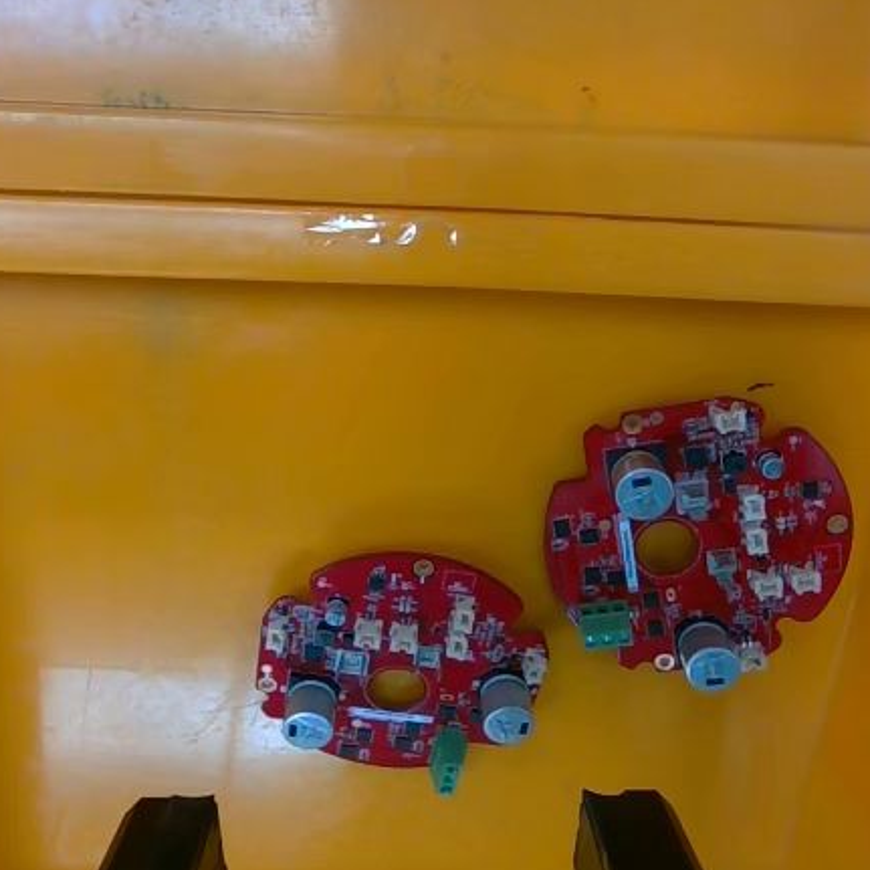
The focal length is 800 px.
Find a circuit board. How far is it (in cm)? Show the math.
Position in the image: (762, 533)
Edges: (578, 479), (827, 603)
Size in pixels = √((827 - 578)² + (603 - 479)²) = 278 px
True size ≈ 8.6 cm
Distance = focal length · true size / size in pixels = 800 · 8.6 / 278 = 24.7 cm
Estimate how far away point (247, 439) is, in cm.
23.9
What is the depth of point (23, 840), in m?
0.290
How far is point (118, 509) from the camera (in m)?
0.247
